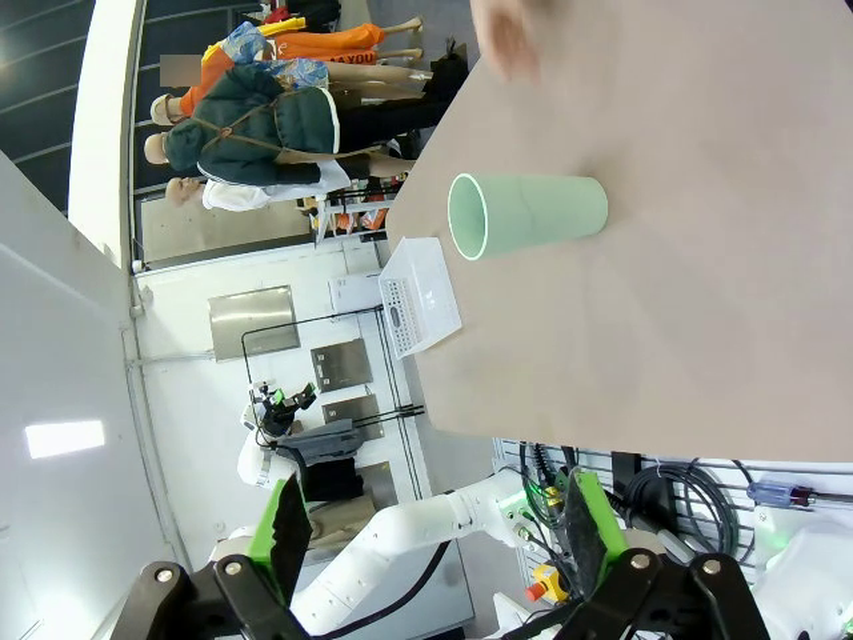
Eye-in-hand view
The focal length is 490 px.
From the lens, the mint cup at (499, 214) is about 434 mm away.
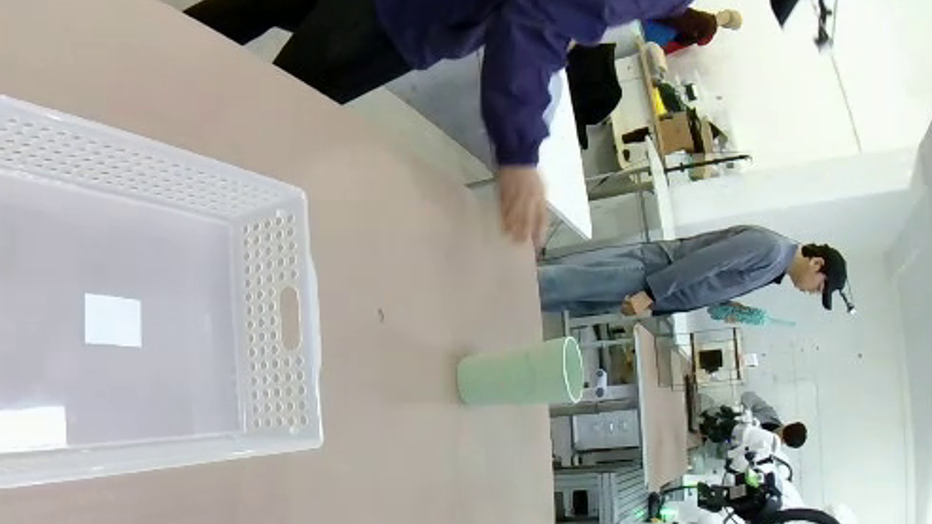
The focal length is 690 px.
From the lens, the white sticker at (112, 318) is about 464 mm away.
